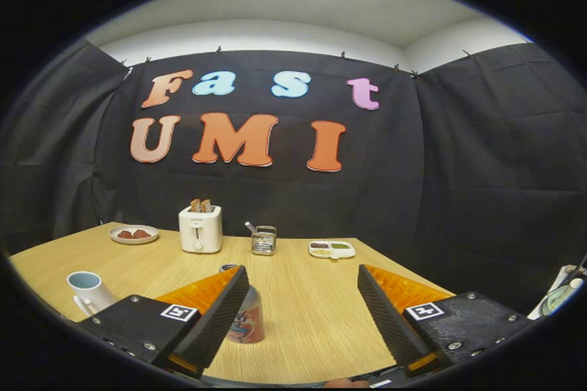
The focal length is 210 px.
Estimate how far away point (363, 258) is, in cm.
69.3
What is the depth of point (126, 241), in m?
0.58
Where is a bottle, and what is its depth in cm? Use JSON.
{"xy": [247, 322], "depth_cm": 23.9}
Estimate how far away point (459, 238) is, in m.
0.77
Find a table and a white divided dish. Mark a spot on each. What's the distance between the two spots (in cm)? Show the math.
Table: at (305, 317), depth ≈ 34.9 cm
White divided dish: at (331, 250), depth ≈ 74.9 cm
Difference in the image plane ≈ 11.3 cm
Depth difference = 74.9 - 34.9 = 40.0 cm
Total distance = √(difference in the image plane² + depth difference²) = √(11.3² + 40.0²) = 41.6 cm
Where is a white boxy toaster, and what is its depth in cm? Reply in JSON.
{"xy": [200, 230], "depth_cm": 63.6}
